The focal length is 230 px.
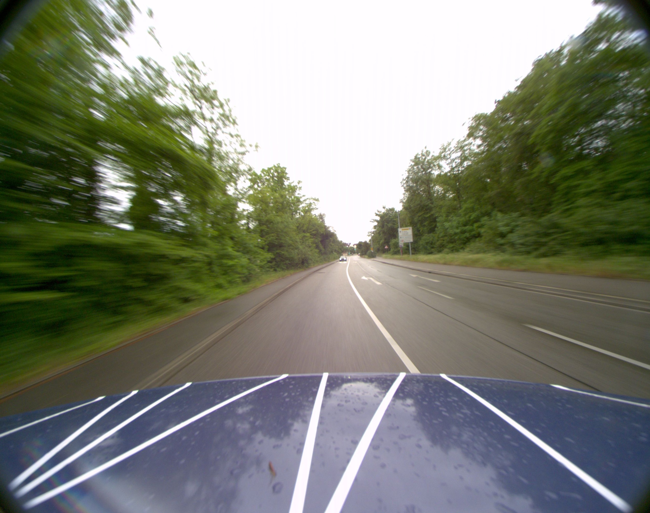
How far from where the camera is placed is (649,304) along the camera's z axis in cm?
550

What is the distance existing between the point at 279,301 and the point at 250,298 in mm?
1243

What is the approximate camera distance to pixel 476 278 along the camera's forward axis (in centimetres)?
1179

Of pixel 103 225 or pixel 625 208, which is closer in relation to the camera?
pixel 103 225

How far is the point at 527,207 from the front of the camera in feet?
72.2

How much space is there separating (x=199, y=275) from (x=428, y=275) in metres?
13.8

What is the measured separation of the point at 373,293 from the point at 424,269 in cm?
1083

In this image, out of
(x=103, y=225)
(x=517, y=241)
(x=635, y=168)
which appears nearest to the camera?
(x=103, y=225)

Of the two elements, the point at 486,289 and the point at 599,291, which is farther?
the point at 486,289

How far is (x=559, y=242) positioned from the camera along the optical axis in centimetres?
1219

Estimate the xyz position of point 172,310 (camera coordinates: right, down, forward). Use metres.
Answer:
(-4.00, 1.34, 5.93)

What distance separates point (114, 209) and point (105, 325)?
5264mm

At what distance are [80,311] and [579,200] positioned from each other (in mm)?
20551

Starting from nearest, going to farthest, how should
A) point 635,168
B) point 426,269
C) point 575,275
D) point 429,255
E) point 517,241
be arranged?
point 575,275 < point 635,168 < point 517,241 < point 426,269 < point 429,255

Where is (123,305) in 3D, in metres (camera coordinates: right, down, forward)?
(-4.87, 1.11, 5.49)

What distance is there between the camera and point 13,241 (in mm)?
3525

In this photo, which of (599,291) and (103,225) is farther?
(103,225)

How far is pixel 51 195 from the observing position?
244 inches

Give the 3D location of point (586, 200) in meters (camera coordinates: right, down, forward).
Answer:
(12.53, -2.84, 10.99)

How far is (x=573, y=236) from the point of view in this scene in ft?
38.6

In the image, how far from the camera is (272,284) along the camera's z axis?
13224 mm

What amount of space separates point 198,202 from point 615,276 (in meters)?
15.5

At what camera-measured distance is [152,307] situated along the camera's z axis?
578cm
